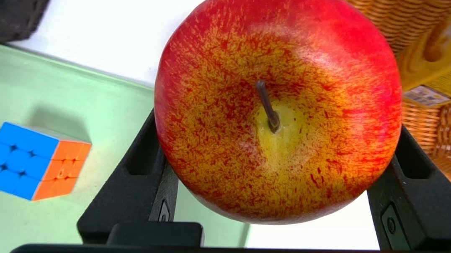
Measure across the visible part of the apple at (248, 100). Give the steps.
Physical size ≈ 6.6 cm
Edge pixels: (154, 100), (400, 100)
Size in pixels = 400 − 154 = 246 px
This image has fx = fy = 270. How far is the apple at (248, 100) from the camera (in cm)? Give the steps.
Depth = focal length × physical size / size in pixels = 270 × 6.6 / 246 = 7.2 cm
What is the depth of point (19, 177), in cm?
23.0
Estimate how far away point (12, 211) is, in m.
0.276
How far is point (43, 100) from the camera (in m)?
0.300
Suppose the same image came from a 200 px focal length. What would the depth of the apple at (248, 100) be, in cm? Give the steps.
Depth = focal length × physical size / size in pixels = 200 × 6.6 / 246 = 5.4 cm
